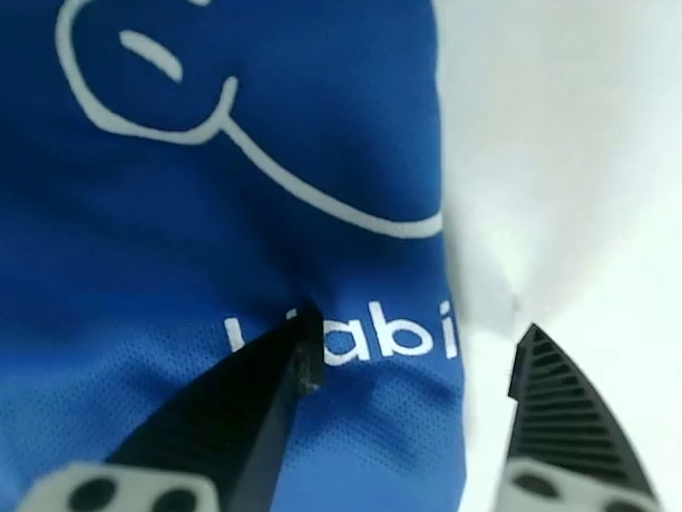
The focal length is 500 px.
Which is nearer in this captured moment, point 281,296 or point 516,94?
point 516,94

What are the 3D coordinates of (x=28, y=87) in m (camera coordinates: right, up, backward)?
(-0.066, 0.036, -0.108)

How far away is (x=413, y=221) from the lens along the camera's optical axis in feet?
0.380

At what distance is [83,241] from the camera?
4.80 inches

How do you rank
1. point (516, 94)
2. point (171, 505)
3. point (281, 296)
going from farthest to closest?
point (281, 296), point (516, 94), point (171, 505)

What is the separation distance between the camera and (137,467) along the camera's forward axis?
8.1 centimetres

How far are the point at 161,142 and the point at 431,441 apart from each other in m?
0.103

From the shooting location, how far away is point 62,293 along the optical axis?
0.414 ft

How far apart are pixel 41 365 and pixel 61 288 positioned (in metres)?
0.023

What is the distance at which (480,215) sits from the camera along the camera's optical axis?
0.118 m

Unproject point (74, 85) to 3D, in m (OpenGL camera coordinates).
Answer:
(-0.056, 0.036, -0.107)

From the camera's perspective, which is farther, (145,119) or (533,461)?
(145,119)

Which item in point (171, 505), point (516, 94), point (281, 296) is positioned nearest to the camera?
point (171, 505)

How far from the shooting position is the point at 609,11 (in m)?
0.096

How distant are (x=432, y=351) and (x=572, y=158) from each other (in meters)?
0.057

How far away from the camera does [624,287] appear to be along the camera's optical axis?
12.4 centimetres

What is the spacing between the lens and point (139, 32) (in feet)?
0.335

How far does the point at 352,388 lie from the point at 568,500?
0.224 feet

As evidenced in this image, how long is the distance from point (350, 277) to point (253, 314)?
2.9 centimetres

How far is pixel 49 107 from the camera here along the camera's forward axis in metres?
0.110

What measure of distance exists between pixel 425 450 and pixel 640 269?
0.072 metres

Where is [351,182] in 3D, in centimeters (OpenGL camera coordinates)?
(0.2, 1.7, -11.3)

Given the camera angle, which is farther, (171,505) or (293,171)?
(293,171)
